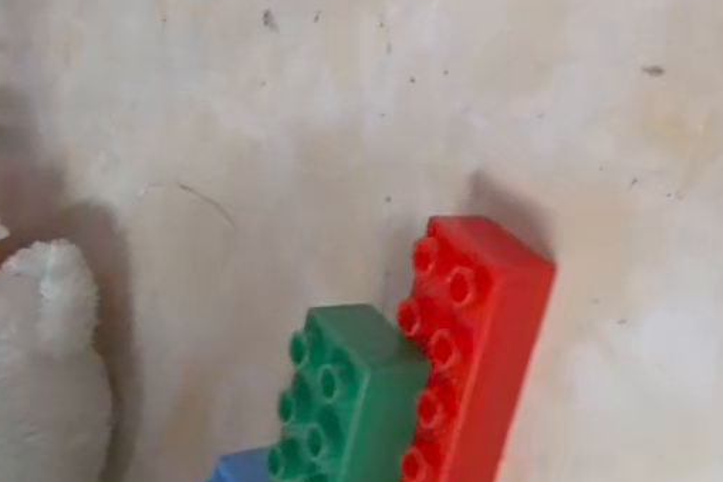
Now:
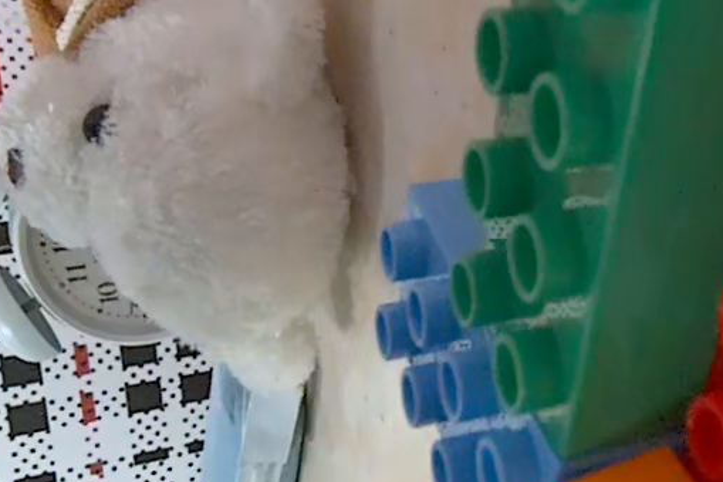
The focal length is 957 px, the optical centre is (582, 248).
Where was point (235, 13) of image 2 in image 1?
[28, 294]
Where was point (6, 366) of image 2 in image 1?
out of view
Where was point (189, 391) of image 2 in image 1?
out of view
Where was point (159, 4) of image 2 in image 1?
out of view
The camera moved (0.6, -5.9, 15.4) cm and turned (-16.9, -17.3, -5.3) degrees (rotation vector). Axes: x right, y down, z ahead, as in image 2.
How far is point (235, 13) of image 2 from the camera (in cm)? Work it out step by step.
In image 1: (28, 294)
Lens distortion: small, but non-square pixels can throw off triangulation
Depth ~ 30.3 cm
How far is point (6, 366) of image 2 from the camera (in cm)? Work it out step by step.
In image 1: out of view, so can't triangulate
Depth ~ 61.8 cm
